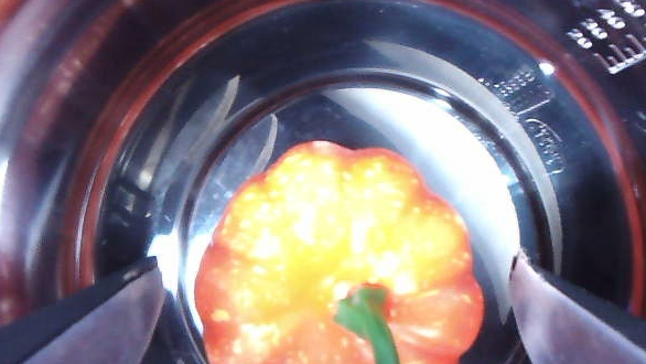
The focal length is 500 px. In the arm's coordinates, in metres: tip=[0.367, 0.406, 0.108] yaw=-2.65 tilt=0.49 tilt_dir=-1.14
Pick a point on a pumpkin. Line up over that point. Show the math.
Pumpkin: pixel (341, 333)
Where the gripper would land: (337, 268)
Offset right in the image ≈ 0.001 m
Offset up in the image ≈ -0.014 m
Image right, in the arm's axes = (cos(yaw), sin(yaw)) = (cos(-2.65), sin(-2.65)) = (-0.882, -0.472)
Image up, in the arm's axes = (-sin(yaw), cos(yaw)) = (0.472, -0.882)
Move = offset right * image right + offset up * image up = 0.001 * (-0.882, -0.472) + (-0.014) * (0.472, -0.882) = (-0.007, 0.012) m
Goal = tip + move = (0.367, 0.406) + (-0.007, 0.012) = (0.360, 0.418) m
Length of the move = sqrt((-0.007)^2 + 0.012^2) = 0.014 m
Already lined up (within 0.02 m)? 0.014 < 0.02, so yes
